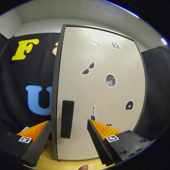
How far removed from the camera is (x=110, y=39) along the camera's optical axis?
267 millimetres

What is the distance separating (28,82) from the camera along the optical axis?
60.0 centimetres

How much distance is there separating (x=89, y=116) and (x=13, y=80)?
82.9 centimetres

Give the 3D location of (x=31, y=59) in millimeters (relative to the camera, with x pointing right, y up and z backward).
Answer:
(-544, 322, -623)

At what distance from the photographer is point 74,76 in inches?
8.97

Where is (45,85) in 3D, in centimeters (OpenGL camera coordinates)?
(-36.2, 0.1, -64.3)

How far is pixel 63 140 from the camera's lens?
206mm

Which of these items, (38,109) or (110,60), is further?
(38,109)

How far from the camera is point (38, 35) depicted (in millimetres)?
662

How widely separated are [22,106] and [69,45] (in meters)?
0.739

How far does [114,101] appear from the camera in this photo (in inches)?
9.63

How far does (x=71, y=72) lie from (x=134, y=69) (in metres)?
0.259

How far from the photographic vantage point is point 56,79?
214 millimetres

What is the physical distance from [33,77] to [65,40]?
58.1 centimetres

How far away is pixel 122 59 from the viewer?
0.867 feet

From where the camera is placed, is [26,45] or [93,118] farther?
[26,45]

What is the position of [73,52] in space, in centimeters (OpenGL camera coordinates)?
(-3.2, 12.5, -23.4)

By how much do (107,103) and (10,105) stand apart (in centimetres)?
86.8

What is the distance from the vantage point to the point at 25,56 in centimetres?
60.3

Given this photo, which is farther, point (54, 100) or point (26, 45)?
point (26, 45)

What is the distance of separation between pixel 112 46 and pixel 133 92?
221 millimetres
